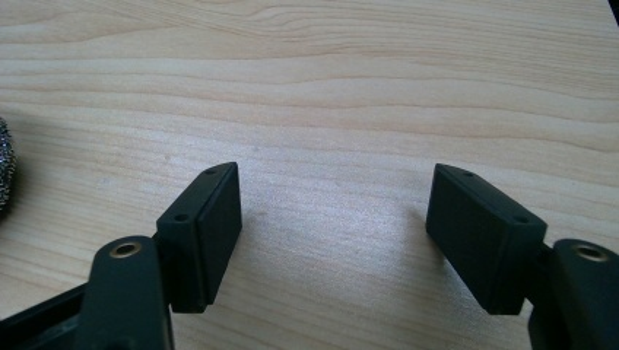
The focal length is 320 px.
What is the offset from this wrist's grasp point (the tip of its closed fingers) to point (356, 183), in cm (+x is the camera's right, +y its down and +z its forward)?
(0.8, -0.6, 0.0)

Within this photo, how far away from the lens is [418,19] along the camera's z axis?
0.158 metres

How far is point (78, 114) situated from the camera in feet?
0.416

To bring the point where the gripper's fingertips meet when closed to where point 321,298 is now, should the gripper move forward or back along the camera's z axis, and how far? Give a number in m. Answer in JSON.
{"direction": "back", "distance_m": 0.019}

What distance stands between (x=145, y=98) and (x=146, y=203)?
0.161 feet

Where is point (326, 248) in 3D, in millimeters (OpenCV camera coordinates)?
(6, 23, 101)

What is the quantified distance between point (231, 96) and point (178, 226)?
81mm

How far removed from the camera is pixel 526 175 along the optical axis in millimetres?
115

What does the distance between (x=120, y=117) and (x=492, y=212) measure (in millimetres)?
133

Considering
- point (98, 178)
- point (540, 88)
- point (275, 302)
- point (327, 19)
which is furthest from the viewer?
point (327, 19)

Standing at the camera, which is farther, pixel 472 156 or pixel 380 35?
pixel 380 35

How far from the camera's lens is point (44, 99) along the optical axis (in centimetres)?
13.0

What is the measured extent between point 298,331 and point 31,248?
0.292 feet

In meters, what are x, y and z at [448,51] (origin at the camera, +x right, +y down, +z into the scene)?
(0.066, -0.058, 0.147)

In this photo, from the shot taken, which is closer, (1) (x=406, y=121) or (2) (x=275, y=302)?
(2) (x=275, y=302)

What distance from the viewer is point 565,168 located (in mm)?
117

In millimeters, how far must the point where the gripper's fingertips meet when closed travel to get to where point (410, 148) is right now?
36

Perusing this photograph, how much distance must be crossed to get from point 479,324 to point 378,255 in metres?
0.033

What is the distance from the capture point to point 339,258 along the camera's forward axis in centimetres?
9.9

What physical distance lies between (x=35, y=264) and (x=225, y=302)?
0.202 ft

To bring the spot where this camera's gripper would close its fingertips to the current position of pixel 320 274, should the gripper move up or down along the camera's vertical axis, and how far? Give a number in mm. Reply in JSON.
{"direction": "down", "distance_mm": 22}

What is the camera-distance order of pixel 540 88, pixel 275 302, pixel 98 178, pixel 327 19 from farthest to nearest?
pixel 327 19 > pixel 540 88 > pixel 98 178 > pixel 275 302

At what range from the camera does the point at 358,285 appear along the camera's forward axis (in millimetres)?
95

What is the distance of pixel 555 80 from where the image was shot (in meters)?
0.139

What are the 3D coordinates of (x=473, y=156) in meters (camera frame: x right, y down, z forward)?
(0.062, -0.007, 0.119)

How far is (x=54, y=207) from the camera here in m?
0.107

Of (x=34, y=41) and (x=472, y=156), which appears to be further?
(x=34, y=41)
